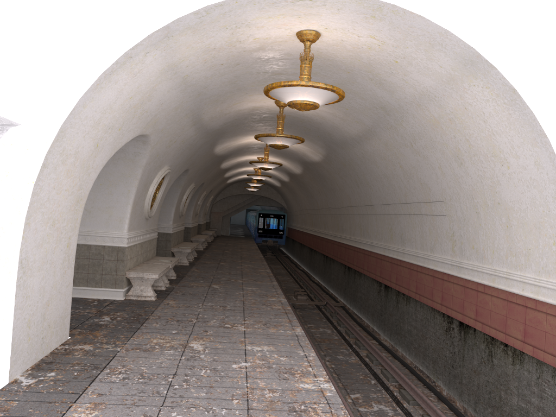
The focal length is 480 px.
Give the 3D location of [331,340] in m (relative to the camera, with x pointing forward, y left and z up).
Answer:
(11.52, -1.28, -3.15)

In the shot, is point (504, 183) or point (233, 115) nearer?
point (504, 183)

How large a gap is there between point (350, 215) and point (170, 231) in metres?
5.59

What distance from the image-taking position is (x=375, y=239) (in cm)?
1244

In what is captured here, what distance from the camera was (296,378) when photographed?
205 inches

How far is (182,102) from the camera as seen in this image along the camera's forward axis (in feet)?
24.5

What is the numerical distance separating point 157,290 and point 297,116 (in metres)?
4.85

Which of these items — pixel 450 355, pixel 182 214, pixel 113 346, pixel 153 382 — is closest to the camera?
pixel 153 382

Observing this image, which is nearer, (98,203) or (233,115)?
(98,203)

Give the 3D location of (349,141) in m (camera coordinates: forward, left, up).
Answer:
(10.83, -1.62, 1.50)

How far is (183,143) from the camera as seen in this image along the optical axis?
33.3 feet

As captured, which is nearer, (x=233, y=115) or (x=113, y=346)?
(x=113, y=346)

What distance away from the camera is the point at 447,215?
26.4ft

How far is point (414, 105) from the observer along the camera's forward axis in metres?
6.98

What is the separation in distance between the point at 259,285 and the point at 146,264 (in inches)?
114

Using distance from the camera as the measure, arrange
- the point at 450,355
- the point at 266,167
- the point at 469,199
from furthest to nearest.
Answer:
the point at 266,167 > the point at 450,355 > the point at 469,199

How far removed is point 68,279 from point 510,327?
5.61 metres

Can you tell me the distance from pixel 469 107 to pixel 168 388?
4.68m

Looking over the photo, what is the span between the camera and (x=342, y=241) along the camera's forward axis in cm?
1625

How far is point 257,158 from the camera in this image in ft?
63.1

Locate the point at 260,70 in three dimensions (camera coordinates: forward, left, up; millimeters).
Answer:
(7388, 262, 2120)

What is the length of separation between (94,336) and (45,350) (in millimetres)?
941

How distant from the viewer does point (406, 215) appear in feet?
32.7
